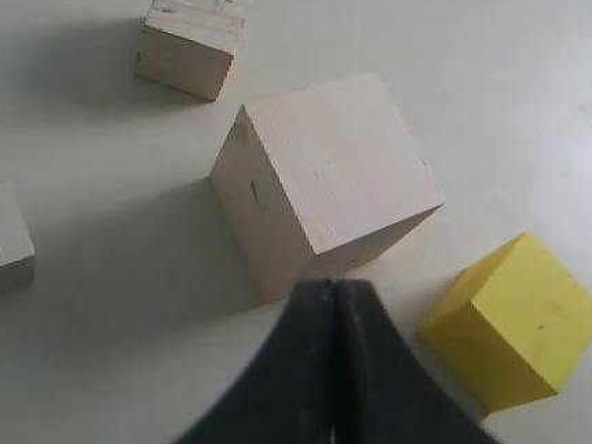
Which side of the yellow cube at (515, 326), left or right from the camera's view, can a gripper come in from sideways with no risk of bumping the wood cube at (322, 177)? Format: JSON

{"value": "right"}

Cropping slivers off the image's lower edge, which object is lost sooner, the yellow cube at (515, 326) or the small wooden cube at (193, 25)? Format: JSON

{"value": "the yellow cube"}

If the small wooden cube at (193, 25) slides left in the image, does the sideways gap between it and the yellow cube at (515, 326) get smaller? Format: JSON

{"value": "no"}

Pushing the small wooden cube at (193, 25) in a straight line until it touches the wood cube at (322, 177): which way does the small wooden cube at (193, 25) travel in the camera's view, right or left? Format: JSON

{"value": "right"}

